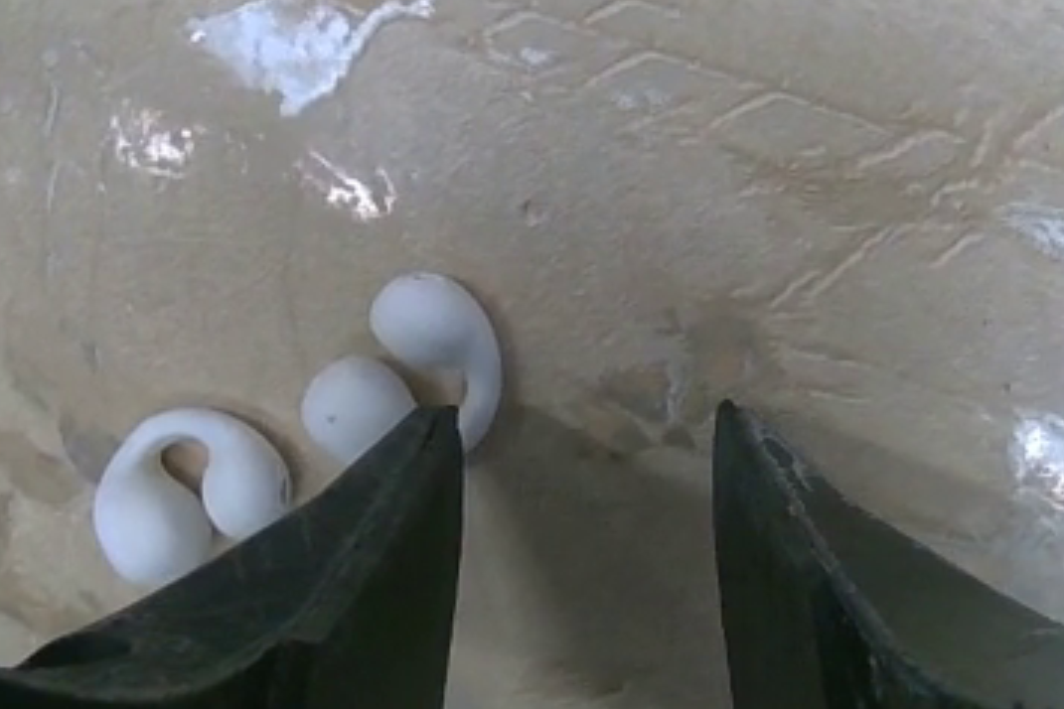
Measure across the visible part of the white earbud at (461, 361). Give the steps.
Real size: about 2.2 cm
Opposite edges: (396, 281), (497, 406)
Size in pixels = sqrt((497 - 396)^2 + (406 - 281)^2) = 161 px
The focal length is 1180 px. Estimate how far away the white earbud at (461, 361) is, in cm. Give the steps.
Depth = focal length * real size / size in pixels = 1180 * 2.2 / 161 = 16.1 cm
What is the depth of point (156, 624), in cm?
7.9
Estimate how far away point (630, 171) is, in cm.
15.0
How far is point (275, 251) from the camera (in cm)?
16.2
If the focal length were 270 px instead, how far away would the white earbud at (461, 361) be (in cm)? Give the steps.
Depth = focal length * real size / size in pixels = 270 * 2.2 / 161 = 3.7 cm
